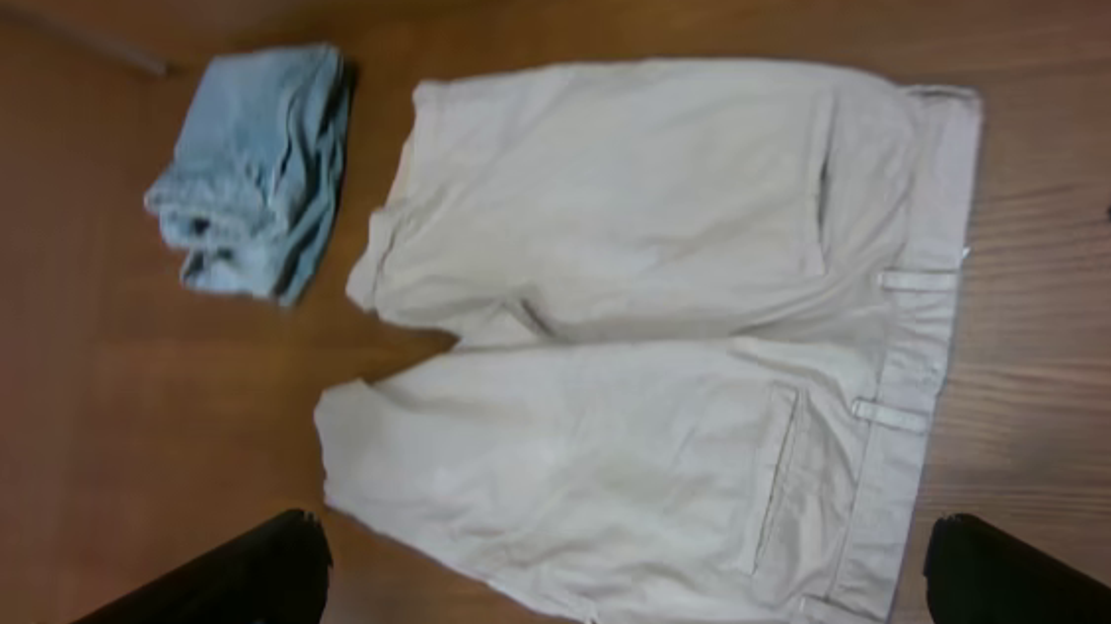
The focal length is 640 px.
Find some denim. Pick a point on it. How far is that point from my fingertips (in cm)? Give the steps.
Where the fingertips would meet: at (624, 546), depth ≈ 9.5 cm
Denim: at (259, 164), depth ≈ 72.4 cm
Forward = object depth - fingertip depth = 72.4 - 9.5 = 62.9 cm
Right of the fingertips ≈ -41.6 cm
Down from the fingertips ≈ -20.2 cm
Straight-line distance = sqrt(forward^2 + right^2 + down^2) = sqrt(62.9^2 + (-41.6)^2 + (-20.2)^2) = 78.1 cm
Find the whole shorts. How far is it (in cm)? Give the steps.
Pixel: (652, 314)
Edge pixels: (577, 621), (707, 59)
Size in the image = sqrt((707 - 577)^2 + (621 - 59)^2) = 577 px
Actual size ≈ 47.2 cm
Depth = focal length * actual size / size in the image = 640 * 47.2 / 577 = 52.4 cm
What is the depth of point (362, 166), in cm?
71.0
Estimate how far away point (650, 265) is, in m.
0.547
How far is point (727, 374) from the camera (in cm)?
48.8
